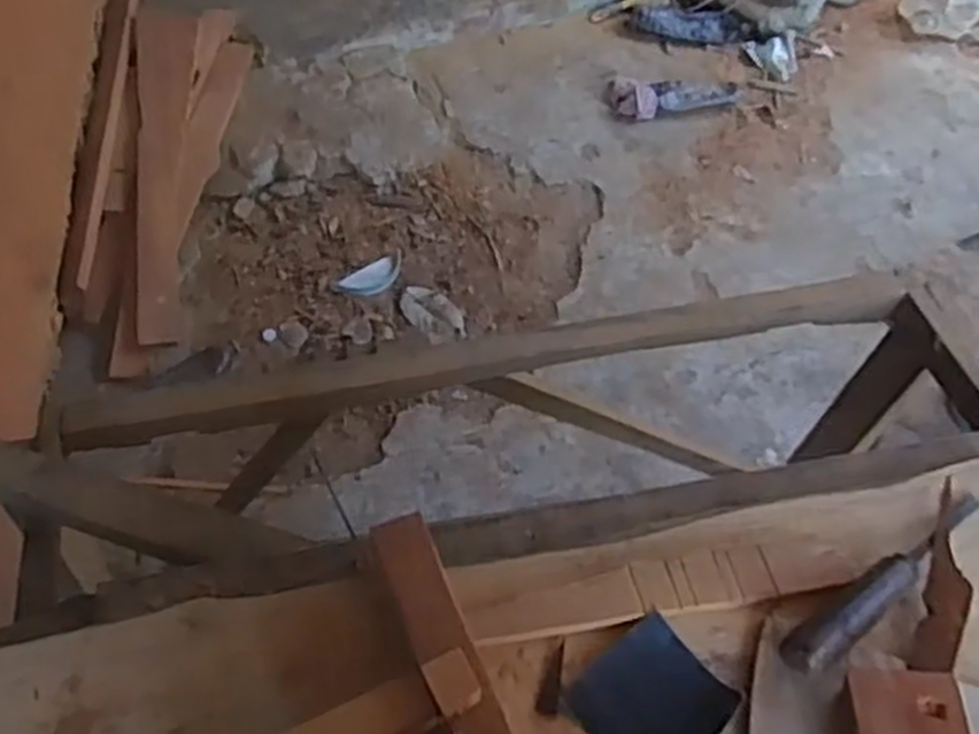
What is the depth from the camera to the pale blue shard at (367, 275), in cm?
184.2
